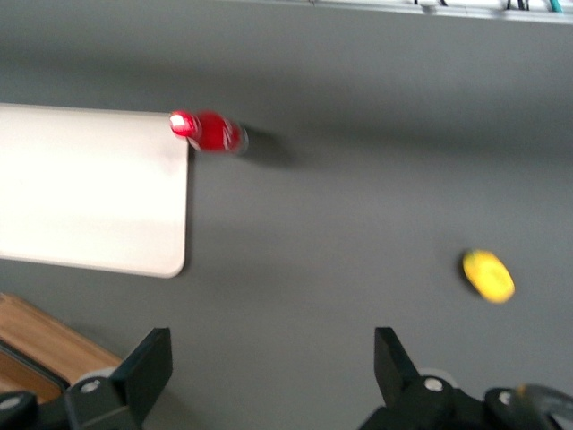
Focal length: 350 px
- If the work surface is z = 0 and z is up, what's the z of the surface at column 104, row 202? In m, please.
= 0.000
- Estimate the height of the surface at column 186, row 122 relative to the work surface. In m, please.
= 0.182
